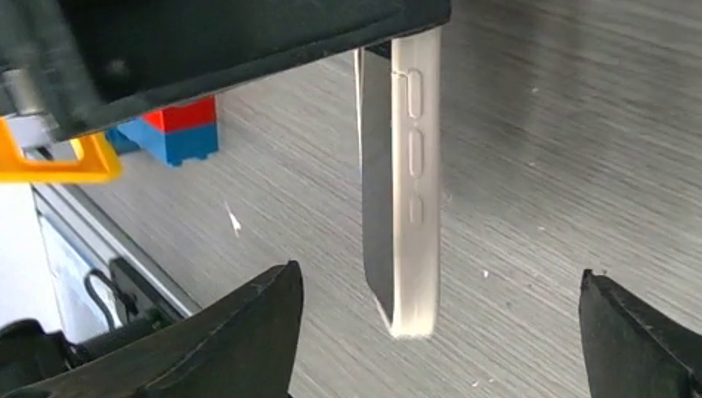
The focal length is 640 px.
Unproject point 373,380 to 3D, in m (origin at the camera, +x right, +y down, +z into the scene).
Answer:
(0.013, 0.096, 0.337)

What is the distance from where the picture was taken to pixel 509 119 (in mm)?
220

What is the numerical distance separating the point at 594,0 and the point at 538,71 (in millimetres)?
30

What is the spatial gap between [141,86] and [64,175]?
0.353 metres

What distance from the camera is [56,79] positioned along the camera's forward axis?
4.77 inches

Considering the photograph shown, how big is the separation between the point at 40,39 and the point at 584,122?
14.9cm

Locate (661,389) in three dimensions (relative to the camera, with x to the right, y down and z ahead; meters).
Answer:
(0.044, 0.027, 0.084)

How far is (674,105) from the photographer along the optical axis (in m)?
0.172

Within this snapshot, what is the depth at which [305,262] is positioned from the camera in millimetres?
356

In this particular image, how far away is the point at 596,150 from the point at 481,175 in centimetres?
5.1

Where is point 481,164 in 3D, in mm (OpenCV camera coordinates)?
(49, -13, 236)

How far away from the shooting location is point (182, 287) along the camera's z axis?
20.03 inches

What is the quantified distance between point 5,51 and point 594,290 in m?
0.119

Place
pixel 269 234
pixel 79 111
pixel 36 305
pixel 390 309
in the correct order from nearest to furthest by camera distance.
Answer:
pixel 79 111, pixel 390 309, pixel 269 234, pixel 36 305

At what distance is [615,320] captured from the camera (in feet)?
0.358

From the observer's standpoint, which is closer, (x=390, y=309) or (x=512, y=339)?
(x=390, y=309)

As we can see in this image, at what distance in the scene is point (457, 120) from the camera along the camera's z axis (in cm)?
23.9

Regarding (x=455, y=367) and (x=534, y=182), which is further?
(x=455, y=367)

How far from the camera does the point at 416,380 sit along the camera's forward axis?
30.8 centimetres

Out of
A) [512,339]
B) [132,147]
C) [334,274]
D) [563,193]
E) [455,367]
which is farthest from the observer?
[132,147]

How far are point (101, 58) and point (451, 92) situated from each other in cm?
13.9

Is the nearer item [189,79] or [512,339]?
[189,79]

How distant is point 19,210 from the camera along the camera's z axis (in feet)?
2.467
